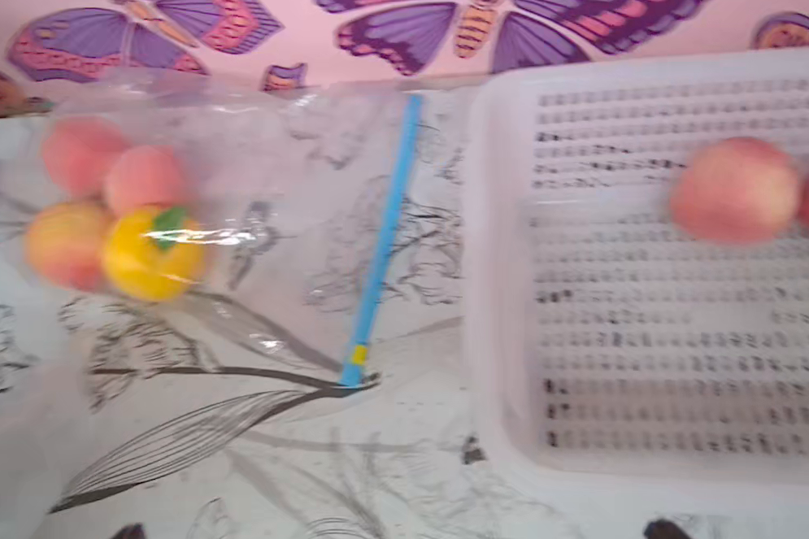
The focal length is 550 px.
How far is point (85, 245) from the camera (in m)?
0.420
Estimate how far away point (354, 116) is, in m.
0.532
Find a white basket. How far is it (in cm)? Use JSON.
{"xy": [692, 371], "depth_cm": 36.2}
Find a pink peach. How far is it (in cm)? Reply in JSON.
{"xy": [84, 141], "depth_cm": 45.8}
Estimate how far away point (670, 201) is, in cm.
40.0
